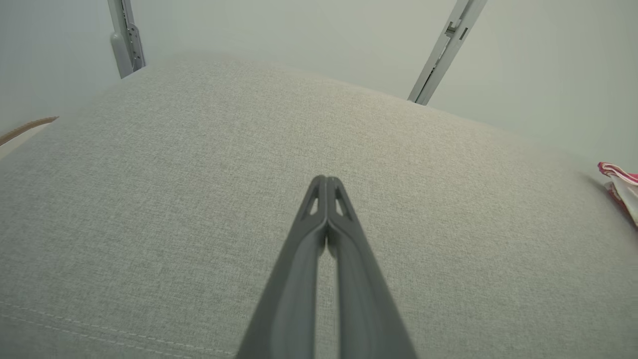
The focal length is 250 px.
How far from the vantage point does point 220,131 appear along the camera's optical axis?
28.5cm

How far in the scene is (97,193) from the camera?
0.668ft

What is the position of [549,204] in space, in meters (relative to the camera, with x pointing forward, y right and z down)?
(0.337, 0.333, 0.048)

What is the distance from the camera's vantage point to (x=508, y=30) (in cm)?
69.0

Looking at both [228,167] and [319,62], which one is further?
[319,62]

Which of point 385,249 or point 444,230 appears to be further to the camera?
point 444,230

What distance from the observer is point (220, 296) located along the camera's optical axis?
0.585 ft

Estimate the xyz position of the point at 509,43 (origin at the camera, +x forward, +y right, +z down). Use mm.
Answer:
(709, 578, -387)

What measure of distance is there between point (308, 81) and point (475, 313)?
0.410 meters

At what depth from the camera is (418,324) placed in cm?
19.9

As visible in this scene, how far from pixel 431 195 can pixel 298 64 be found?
68.7cm

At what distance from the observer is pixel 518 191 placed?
1.106 feet

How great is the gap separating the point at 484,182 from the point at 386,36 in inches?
23.45

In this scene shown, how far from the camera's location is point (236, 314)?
0.571 feet

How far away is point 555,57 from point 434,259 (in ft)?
2.945

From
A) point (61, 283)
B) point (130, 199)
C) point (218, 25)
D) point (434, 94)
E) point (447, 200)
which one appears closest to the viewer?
point (61, 283)

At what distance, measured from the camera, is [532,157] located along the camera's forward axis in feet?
1.452

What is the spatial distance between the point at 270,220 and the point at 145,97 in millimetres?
249

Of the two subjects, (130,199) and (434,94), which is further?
(434,94)

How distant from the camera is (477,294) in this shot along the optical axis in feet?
0.730

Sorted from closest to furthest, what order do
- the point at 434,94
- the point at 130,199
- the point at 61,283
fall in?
the point at 61,283 < the point at 130,199 < the point at 434,94

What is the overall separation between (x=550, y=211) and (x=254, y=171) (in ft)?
1.310

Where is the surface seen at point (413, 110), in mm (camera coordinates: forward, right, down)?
(470, 184, -118)
